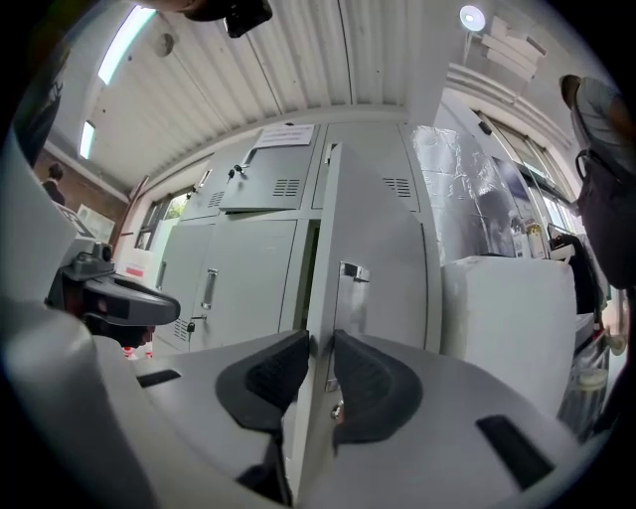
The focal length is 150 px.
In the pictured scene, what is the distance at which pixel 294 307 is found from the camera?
0.979 ft

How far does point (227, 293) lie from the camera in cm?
33.7

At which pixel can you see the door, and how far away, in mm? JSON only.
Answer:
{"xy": [383, 267], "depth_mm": 154}

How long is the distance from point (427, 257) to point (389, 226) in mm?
168

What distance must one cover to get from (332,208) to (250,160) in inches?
19.67

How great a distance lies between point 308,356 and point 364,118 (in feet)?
2.402

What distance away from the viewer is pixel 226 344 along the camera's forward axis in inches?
11.69

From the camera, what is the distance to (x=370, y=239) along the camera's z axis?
0.481 ft

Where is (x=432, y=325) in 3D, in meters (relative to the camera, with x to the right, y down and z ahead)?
(0.204, 0.128, 0.229)

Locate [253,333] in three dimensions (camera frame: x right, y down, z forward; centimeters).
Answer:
(-15.2, 17.0, 29.5)

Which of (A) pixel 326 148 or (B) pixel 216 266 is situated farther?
(A) pixel 326 148

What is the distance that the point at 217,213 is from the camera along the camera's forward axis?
437 mm

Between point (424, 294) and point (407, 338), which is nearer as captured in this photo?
point (407, 338)

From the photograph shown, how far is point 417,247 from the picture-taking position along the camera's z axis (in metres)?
0.243

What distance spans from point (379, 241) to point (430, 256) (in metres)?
0.197

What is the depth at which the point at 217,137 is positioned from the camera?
1394mm

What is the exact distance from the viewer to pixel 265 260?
0.343 m

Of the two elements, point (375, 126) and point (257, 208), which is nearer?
point (257, 208)
